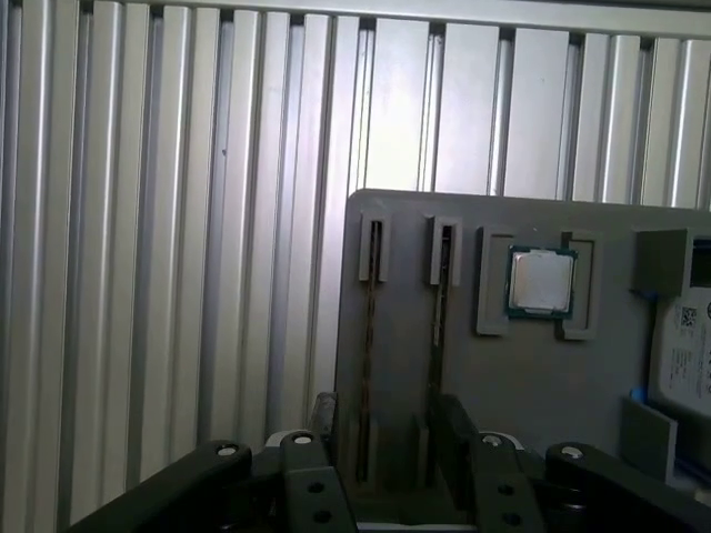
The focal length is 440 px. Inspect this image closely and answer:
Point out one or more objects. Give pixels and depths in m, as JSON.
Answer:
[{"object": "ram", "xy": [372, 333], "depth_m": 0.241}, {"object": "table", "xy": [167, 223], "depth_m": 0.248}, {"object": "gray holder", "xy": [534, 376], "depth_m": 0.243}]

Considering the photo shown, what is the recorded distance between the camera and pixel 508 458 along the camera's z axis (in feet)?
0.336

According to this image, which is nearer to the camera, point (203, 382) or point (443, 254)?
point (443, 254)

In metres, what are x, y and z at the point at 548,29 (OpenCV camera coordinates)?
(0.108, -0.136, 0.244)

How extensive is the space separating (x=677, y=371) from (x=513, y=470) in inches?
6.91

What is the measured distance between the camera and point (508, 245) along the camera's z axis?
0.759 ft

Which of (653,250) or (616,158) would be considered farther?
(616,158)

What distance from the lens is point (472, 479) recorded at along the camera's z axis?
0.305 ft

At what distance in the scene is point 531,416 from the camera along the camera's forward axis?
0.244 meters

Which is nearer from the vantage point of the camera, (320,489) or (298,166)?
(320,489)

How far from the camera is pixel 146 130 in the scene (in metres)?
0.248

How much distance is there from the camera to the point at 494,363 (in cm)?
24.3

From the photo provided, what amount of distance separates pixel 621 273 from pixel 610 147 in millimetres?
71

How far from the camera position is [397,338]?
0.799 ft

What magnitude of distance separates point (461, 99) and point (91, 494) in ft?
1.025

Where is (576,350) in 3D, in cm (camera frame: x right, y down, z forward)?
(12.2, 4.4, 24.2)

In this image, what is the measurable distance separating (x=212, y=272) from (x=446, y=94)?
165 millimetres

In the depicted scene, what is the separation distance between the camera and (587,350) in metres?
0.242
